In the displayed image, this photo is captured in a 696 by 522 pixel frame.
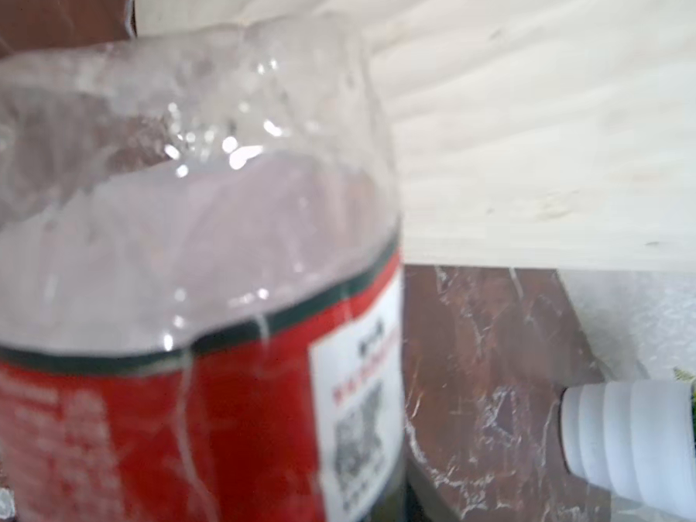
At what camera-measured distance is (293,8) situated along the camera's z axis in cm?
15.8

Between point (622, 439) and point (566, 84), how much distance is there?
1.912 ft

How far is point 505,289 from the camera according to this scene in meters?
0.576

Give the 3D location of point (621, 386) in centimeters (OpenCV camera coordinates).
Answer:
(28.5, 12.1, 67.0)

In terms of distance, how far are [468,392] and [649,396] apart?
0.870 ft

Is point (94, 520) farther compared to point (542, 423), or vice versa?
point (542, 423)

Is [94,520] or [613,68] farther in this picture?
[613,68]

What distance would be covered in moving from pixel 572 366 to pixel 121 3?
2.276 ft

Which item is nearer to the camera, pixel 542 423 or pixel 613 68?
pixel 613 68

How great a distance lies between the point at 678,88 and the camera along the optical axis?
0.128 meters

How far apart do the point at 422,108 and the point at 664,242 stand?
7.6 centimetres

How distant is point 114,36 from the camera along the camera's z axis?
0.199m

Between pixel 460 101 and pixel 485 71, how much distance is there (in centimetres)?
1.1

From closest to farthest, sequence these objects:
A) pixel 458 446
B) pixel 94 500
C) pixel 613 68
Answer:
pixel 94 500
pixel 613 68
pixel 458 446

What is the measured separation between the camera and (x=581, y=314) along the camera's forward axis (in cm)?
82.5

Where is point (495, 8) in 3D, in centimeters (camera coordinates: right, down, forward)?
(3.5, -5.8, 13.1)

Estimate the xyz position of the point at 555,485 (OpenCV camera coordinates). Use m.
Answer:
(0.207, 0.215, 0.647)

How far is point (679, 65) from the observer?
0.124 meters

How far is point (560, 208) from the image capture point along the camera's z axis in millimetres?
167

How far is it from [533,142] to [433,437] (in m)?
0.308

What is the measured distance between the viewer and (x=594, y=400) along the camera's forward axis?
67.0cm

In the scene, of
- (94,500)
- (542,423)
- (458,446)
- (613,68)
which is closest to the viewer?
(94,500)

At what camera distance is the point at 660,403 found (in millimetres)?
630
